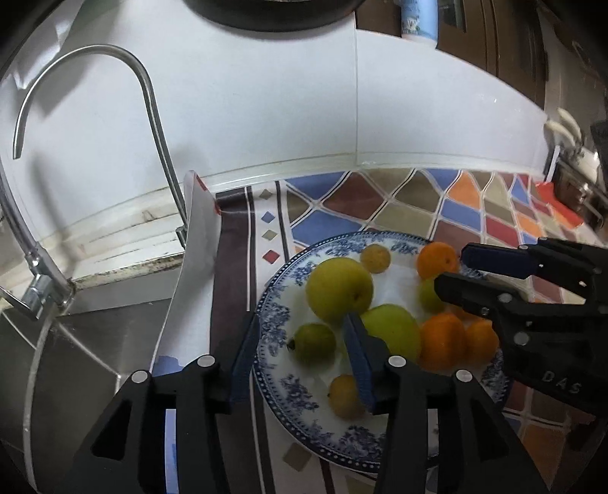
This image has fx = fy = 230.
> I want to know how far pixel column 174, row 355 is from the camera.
6.1in
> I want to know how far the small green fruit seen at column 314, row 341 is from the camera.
5.7in
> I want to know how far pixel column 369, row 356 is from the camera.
3.2in
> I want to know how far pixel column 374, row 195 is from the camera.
12.1in
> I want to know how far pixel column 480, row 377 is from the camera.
4.6in
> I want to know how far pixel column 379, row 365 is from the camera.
3.0in
